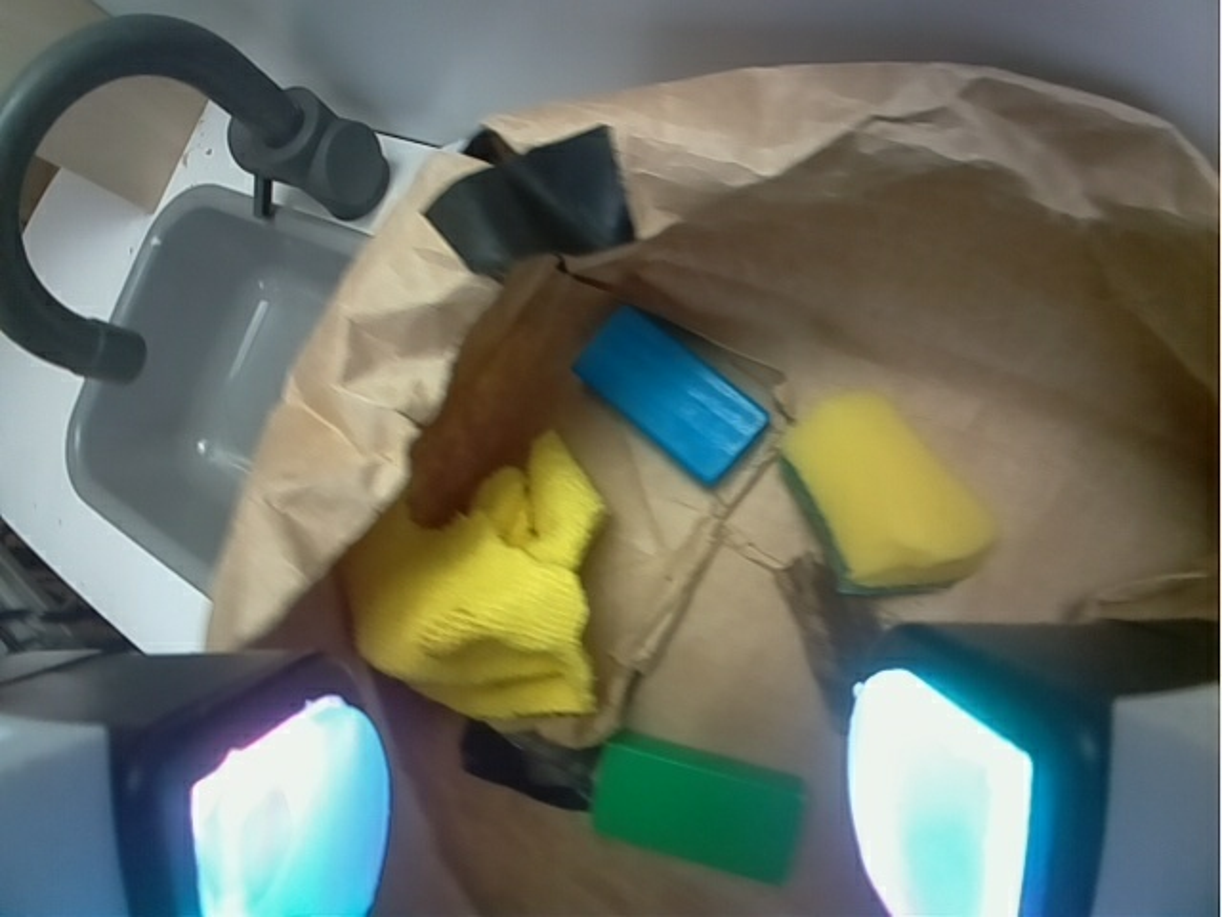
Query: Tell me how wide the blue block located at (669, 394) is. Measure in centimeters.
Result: 3 cm
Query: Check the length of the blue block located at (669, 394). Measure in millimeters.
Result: 62 mm
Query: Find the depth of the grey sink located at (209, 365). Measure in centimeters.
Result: 38 cm
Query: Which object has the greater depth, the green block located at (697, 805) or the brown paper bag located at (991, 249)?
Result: the green block
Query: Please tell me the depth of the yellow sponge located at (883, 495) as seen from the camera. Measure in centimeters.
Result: 16 cm
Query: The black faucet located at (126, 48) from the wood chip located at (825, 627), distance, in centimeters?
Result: 28 cm
